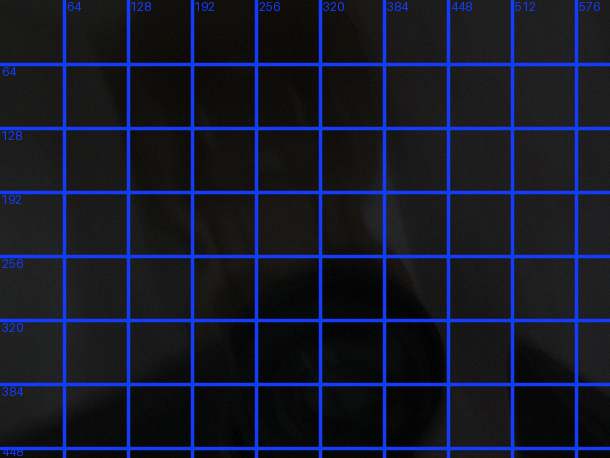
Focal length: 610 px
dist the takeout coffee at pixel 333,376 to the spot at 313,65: 0.153 m
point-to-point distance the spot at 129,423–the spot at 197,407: 0.029 m
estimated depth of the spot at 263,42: 0.297 m
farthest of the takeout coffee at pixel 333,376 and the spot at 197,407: the takeout coffee at pixel 333,376
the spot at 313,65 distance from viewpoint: 0.298 m
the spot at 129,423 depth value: 0.095 m
